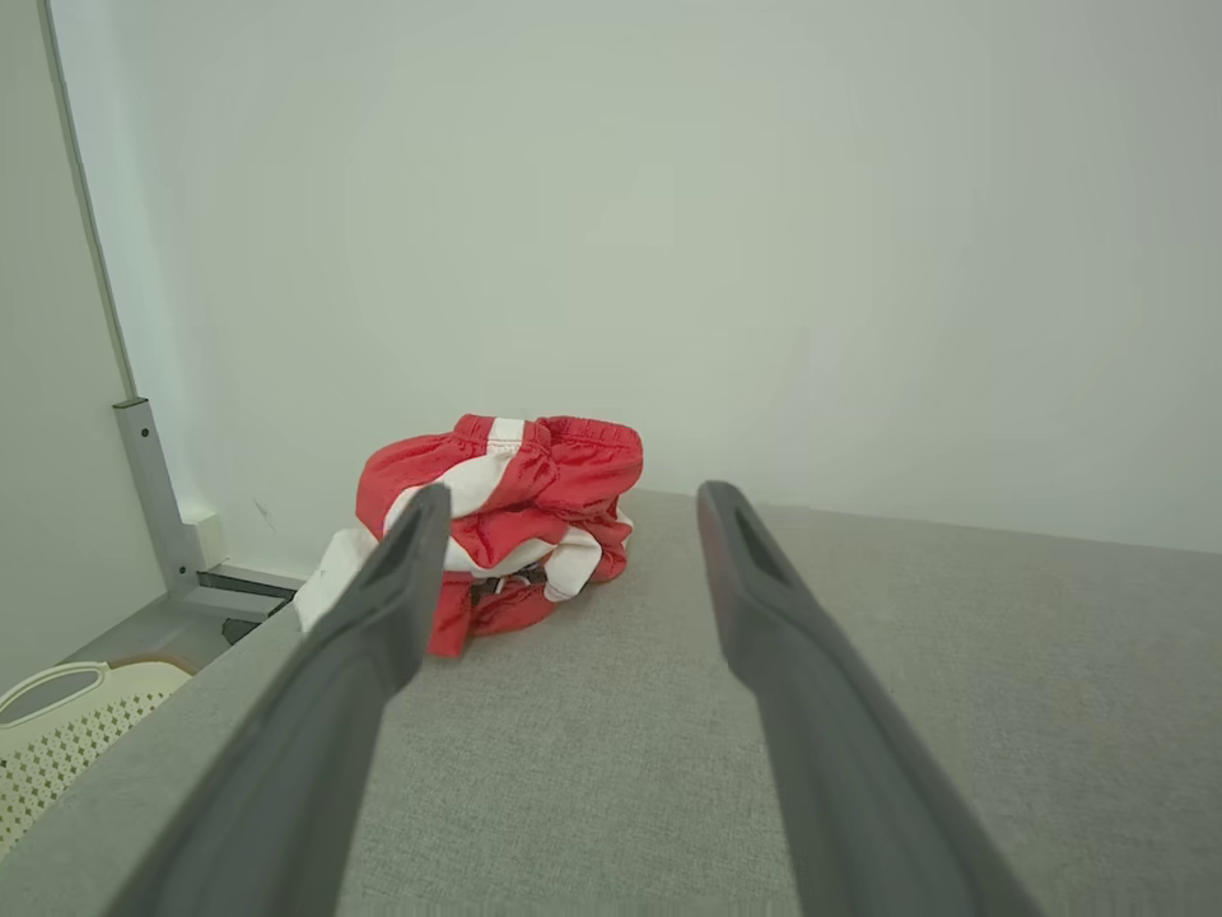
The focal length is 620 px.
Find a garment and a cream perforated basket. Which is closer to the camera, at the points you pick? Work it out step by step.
Garment: pixel (533, 475), depth ≈ 35.3 cm
Cream perforated basket: pixel (1, 768), depth ≈ 65.2 cm
Depths: 35.3 < 65.2
Closer to the camera: garment
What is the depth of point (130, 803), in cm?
29.8
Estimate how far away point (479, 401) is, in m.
0.80
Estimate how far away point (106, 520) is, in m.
0.88
